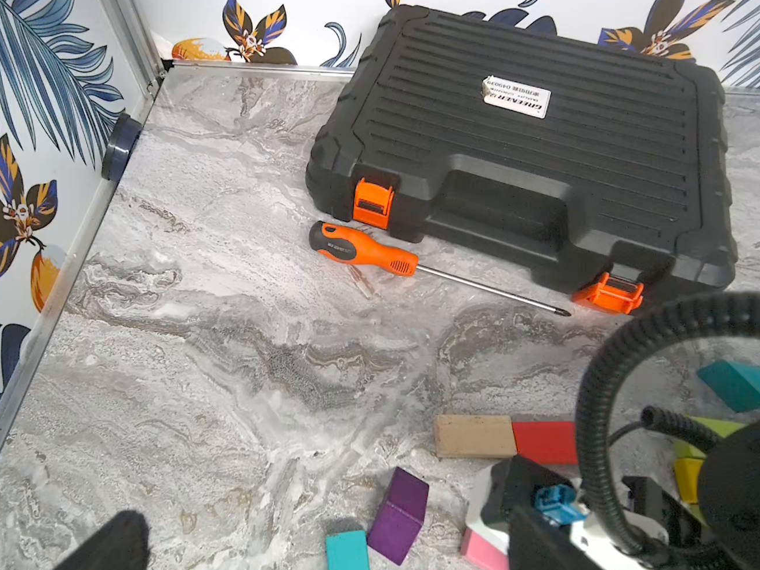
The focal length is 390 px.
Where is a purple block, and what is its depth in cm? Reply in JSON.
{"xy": [400, 519], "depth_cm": 27.9}
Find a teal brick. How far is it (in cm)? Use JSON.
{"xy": [346, 548], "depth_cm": 28.2}
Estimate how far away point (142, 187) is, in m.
0.45
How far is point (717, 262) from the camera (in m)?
0.30
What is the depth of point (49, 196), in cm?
42.5
